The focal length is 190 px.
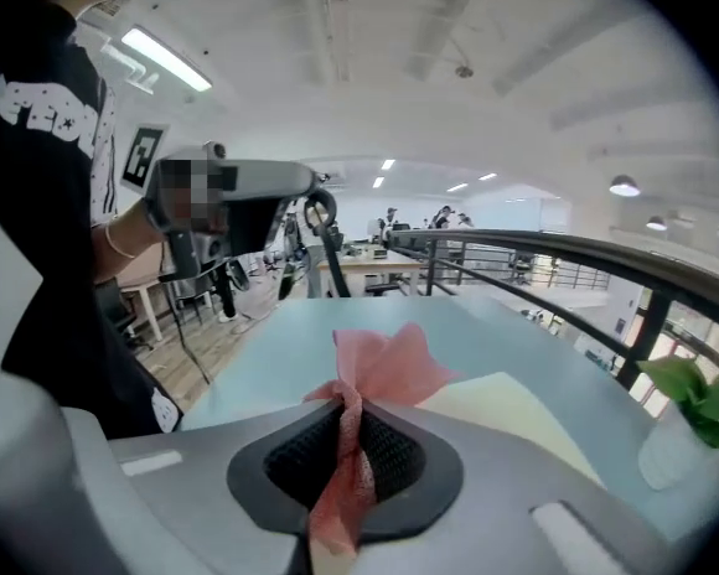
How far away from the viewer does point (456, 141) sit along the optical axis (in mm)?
2555

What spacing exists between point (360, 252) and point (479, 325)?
4.749 ft

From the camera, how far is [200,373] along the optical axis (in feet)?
4.022

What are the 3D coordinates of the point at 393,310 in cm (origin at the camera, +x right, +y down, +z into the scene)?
(10.4, 6.9, 56.3)

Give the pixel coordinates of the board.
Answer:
[517,416]

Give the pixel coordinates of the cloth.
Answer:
(379, 362)

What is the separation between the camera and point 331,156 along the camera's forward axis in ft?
8.454

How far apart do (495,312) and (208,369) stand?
208.7 cm

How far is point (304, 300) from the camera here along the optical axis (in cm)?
65.0

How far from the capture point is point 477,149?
259.4cm

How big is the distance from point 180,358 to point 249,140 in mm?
3237

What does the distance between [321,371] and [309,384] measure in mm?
38

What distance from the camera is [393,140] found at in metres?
2.535

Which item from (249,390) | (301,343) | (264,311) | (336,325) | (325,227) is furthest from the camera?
(264,311)

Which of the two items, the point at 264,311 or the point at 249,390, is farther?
the point at 264,311

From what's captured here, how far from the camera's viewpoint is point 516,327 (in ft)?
1.427

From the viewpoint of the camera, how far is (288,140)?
2.404 m

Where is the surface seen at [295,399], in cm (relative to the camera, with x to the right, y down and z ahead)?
(-9.3, 16.4, 23.7)

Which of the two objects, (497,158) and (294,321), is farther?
(497,158)
